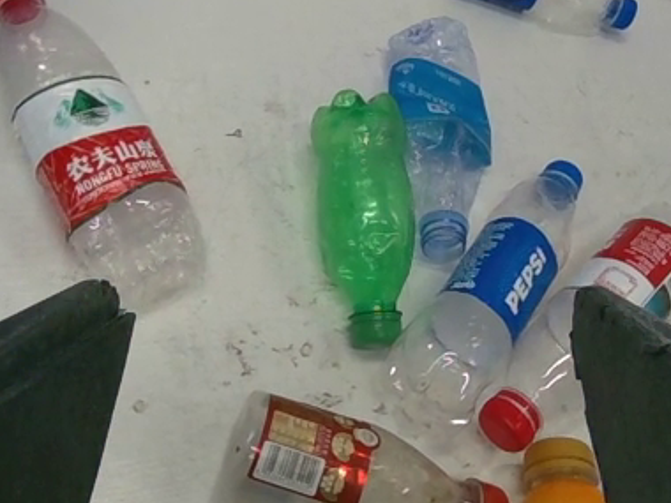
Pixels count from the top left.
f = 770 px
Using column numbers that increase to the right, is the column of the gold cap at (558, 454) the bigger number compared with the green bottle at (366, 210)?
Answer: Yes
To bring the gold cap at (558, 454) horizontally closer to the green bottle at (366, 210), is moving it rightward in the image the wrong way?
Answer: Yes
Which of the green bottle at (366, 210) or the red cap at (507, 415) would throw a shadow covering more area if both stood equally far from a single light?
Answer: The green bottle
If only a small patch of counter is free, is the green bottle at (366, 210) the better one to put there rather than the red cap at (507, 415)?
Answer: No
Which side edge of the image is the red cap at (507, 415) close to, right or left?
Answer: Right
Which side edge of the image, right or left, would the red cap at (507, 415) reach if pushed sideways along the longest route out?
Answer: Left
